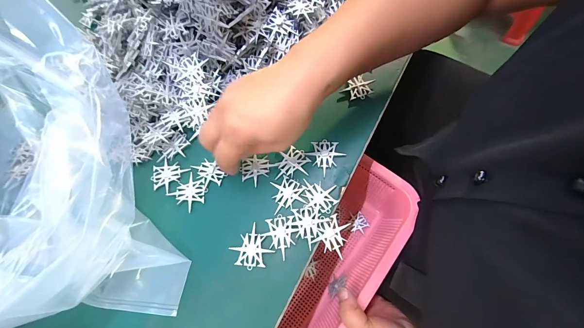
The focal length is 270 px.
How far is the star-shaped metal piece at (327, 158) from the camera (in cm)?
28.5
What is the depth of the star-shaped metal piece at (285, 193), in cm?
27.1
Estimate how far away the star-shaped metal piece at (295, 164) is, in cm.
28.3
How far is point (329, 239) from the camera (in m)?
0.25
